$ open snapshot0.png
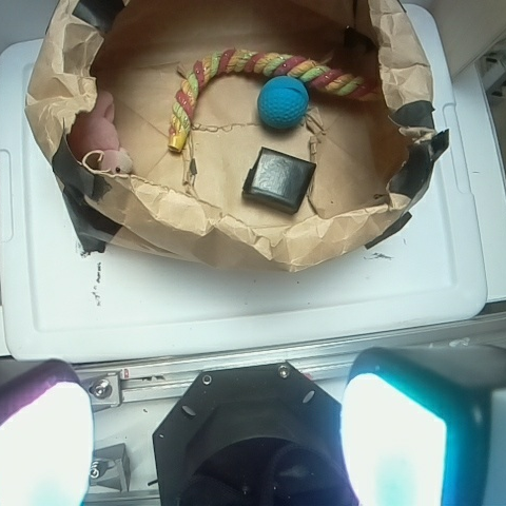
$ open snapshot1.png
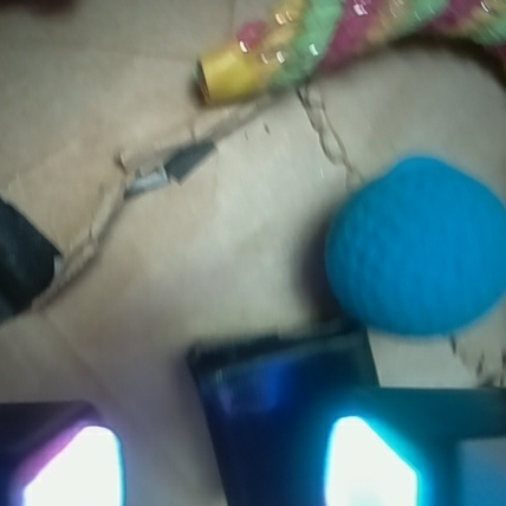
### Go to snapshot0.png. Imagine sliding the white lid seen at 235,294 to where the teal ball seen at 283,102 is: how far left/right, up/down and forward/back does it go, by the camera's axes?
0.036 meters right / 0.152 meters up / 0.020 meters back

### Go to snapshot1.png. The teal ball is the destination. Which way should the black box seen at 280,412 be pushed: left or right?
Right

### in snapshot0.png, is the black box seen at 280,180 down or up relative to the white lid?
Up

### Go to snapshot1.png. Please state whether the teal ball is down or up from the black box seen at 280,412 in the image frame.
Up

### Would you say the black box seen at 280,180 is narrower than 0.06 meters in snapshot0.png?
Yep

